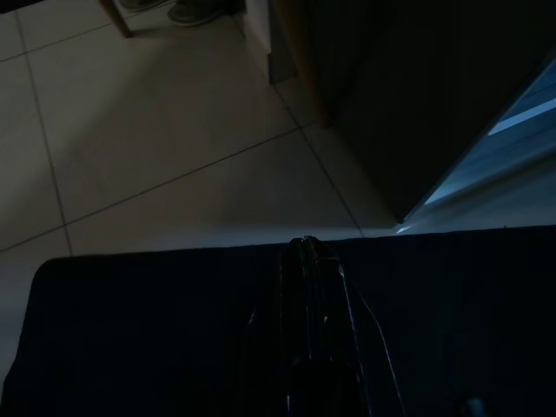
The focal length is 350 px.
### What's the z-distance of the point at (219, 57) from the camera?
0.957 meters.

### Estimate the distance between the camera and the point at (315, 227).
0.786 meters.

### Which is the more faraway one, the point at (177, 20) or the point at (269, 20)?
The point at (177, 20).

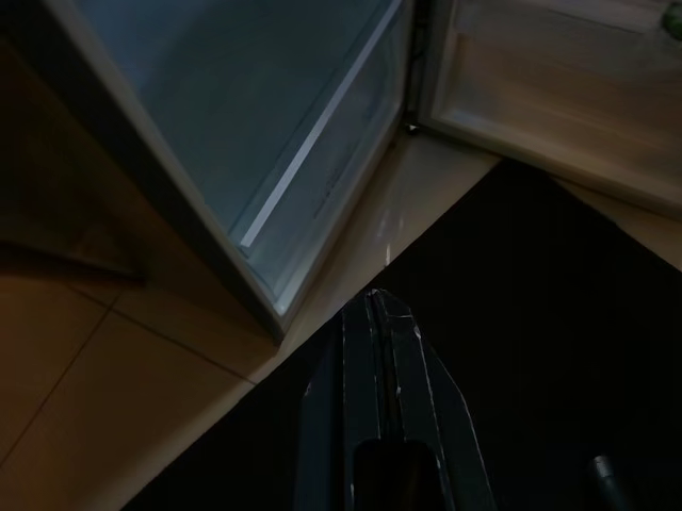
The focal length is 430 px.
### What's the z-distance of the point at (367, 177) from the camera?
0.826 meters.

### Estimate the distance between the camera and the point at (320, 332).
0.748 meters.

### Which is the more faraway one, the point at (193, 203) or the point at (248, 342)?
The point at (248, 342).

